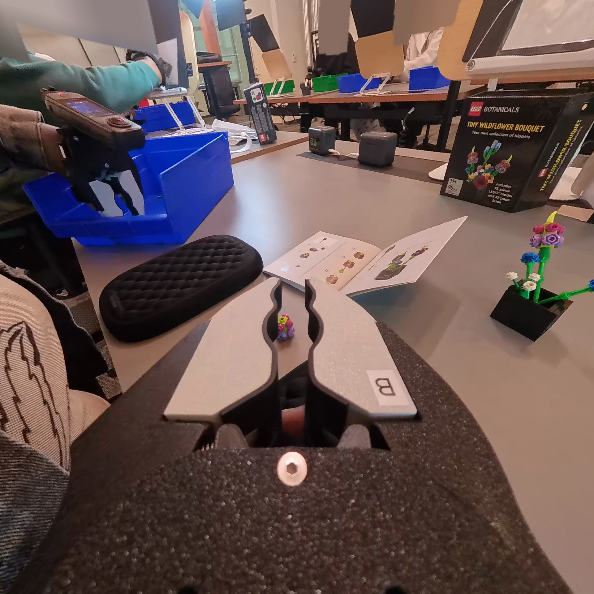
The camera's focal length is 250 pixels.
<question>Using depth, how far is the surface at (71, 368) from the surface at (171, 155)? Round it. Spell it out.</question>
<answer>Forty-eight centimetres.</answer>
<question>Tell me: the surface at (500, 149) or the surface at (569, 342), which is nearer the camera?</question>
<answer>The surface at (569, 342).</answer>
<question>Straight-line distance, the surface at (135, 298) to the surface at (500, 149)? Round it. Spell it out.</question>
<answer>Fifty centimetres.</answer>
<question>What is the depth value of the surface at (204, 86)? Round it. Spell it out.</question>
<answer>Three hundred eighty-nine centimetres.</answer>
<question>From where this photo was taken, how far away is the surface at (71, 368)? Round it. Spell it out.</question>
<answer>Twenty-seven centimetres.</answer>
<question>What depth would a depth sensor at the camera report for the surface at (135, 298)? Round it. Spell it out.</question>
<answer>Twenty-seven centimetres.</answer>
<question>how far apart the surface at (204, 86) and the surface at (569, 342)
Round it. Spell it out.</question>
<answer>Five hundred twenty-five centimetres.</answer>
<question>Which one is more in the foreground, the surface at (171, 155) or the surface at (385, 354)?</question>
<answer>The surface at (385, 354).</answer>
